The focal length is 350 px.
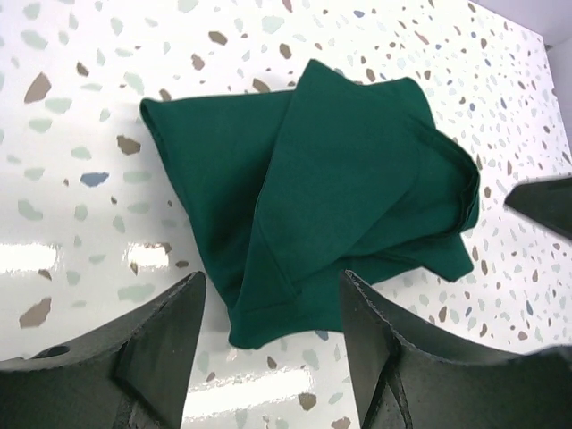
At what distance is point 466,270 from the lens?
0.331 metres

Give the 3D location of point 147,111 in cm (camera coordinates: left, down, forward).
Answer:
(11.1, -8.1, 26.6)

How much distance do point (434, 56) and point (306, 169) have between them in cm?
39.5

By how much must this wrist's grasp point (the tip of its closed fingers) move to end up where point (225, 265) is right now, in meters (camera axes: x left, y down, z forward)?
(0.036, 0.008, 0.083)

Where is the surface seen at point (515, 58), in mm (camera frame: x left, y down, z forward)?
(-403, -287, 622)

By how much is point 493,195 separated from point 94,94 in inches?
20.09

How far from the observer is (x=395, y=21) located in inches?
18.99

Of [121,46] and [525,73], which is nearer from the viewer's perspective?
[121,46]

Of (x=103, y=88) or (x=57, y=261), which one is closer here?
(x=57, y=261)

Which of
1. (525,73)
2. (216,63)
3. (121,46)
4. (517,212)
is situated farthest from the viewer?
(525,73)

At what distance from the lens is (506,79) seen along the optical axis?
59.1cm

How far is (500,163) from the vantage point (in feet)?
1.734

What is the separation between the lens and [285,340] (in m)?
0.310

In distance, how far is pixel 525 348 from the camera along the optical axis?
18.20 inches

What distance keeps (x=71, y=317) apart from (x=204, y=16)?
0.970 feet

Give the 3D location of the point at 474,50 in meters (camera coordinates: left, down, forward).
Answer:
(-0.298, -0.273, 0.564)

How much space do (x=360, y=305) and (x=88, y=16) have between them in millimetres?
331

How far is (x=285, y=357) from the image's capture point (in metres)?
0.307

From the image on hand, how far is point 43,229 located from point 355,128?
0.813 feet

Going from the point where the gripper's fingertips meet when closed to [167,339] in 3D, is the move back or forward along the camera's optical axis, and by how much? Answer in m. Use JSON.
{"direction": "back", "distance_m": 0.050}

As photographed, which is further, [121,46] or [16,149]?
[121,46]

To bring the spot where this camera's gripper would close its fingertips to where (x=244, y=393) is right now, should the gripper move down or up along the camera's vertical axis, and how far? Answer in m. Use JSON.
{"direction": "down", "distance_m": 0.120}

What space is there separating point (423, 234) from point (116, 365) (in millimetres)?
276

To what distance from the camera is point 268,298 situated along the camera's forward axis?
0.731 ft

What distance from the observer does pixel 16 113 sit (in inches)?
9.92

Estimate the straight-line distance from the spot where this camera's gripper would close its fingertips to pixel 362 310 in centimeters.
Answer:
5.4

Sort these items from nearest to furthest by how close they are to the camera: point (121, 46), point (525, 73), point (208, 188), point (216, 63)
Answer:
1. point (208, 188)
2. point (121, 46)
3. point (216, 63)
4. point (525, 73)
